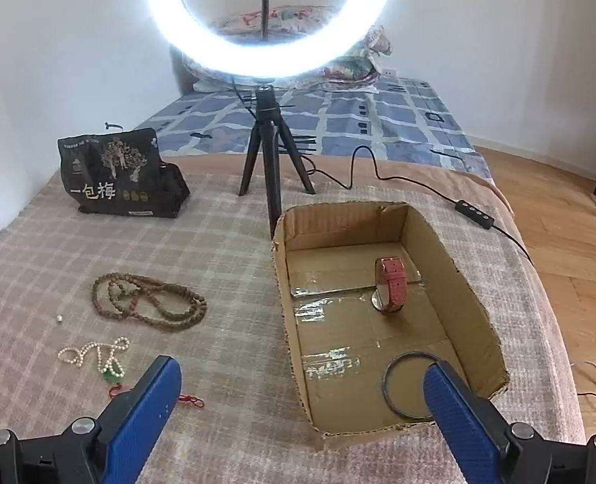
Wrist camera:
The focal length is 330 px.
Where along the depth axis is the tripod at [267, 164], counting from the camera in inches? 16.4
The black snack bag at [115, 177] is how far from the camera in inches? 18.3
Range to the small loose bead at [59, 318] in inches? 12.9
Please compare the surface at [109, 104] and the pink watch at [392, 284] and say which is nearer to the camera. pink watch at [392, 284]
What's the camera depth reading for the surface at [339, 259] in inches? 15.6
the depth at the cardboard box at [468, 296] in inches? 11.1
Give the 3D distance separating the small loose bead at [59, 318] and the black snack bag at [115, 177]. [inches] 9.5
